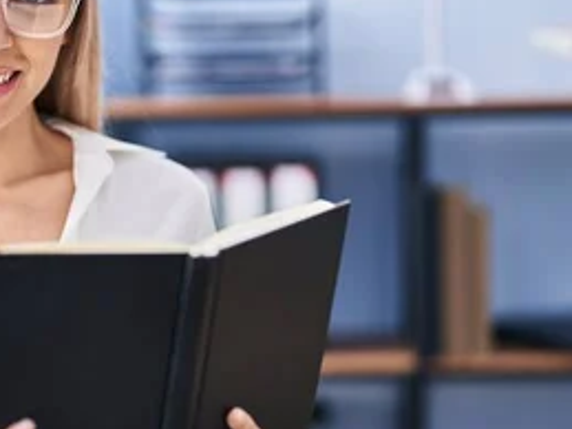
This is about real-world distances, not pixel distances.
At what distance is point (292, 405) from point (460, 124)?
2.03m

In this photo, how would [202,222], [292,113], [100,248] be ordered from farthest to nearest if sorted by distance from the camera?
[292,113] > [202,222] > [100,248]

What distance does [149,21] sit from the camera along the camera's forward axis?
10.1 ft

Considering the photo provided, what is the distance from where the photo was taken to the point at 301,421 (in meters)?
1.27

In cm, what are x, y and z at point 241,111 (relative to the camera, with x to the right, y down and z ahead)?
(-8, -18, 291)

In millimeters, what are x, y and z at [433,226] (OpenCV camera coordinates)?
(259, 22, 2987)

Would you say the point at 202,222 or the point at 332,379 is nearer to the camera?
the point at 202,222

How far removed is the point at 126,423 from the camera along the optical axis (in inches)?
43.6

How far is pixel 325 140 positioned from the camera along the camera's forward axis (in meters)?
3.23

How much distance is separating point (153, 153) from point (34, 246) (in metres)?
0.38

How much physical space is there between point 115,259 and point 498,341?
2.14 m

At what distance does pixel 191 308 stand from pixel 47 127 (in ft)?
1.20

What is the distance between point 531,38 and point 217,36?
1.95ft

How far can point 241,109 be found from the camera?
9.54ft

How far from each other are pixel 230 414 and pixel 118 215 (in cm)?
24

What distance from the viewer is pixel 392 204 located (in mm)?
3241

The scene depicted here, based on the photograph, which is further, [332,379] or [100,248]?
[332,379]

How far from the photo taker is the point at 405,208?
300 cm

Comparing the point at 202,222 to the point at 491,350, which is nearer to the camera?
the point at 202,222

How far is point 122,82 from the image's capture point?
3.16 meters

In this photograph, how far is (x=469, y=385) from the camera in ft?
10.7

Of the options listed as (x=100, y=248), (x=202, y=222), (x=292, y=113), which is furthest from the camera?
(x=292, y=113)

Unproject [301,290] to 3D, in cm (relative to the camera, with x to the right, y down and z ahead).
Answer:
(1, 6, 124)
